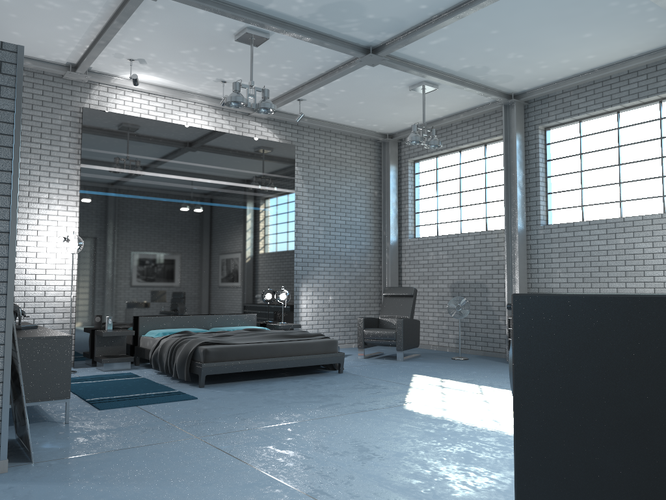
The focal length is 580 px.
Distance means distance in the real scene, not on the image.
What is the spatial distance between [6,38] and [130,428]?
5145 mm

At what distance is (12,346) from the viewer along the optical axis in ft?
11.9

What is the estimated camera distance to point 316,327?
1005cm

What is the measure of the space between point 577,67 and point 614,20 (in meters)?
1.35

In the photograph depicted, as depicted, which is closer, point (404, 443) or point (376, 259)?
point (404, 443)

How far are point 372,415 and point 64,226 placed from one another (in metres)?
5.18

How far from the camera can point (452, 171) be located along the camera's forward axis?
1025cm

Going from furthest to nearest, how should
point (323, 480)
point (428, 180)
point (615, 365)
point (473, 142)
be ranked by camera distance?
point (428, 180) > point (473, 142) > point (323, 480) > point (615, 365)

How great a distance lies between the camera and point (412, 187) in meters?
10.9

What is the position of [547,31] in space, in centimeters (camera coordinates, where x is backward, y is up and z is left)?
(-660, 250, -245)

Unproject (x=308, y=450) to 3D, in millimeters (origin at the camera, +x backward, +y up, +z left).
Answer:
(-3776, -1309, 160)

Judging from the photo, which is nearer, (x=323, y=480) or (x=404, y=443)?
(x=323, y=480)

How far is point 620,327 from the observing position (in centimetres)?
54

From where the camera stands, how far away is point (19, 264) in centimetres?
738

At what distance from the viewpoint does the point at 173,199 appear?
849 cm

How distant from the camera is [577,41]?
22.5 ft

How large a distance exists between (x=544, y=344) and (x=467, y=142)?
9563mm

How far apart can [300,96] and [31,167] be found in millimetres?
3783

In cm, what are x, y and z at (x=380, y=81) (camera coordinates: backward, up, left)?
(-820, 239, -67)

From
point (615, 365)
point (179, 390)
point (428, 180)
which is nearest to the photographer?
point (615, 365)

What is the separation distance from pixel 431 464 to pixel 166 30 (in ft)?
18.1

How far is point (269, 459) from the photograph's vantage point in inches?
141

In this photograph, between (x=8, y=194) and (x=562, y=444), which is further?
(x=8, y=194)
